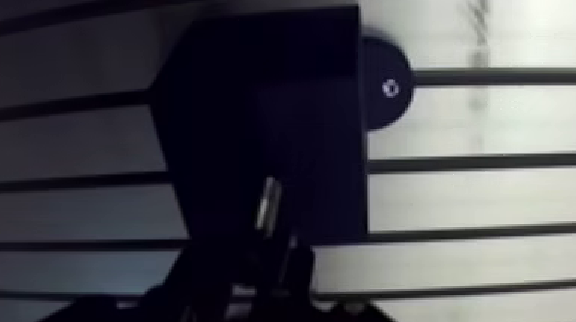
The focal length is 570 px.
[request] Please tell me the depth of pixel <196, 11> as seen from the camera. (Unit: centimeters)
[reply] 25.1
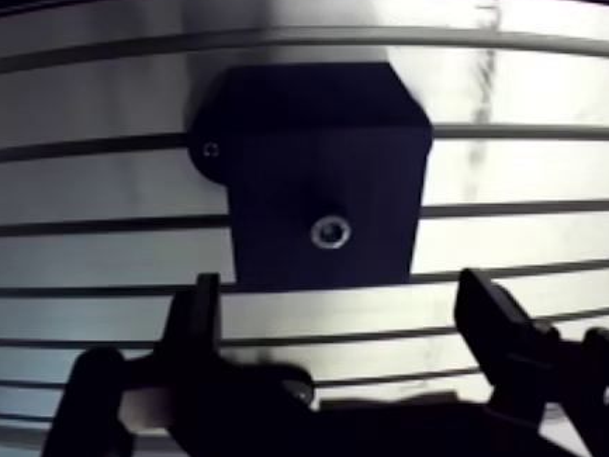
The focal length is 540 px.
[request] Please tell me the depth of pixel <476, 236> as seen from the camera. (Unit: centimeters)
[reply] 31.0
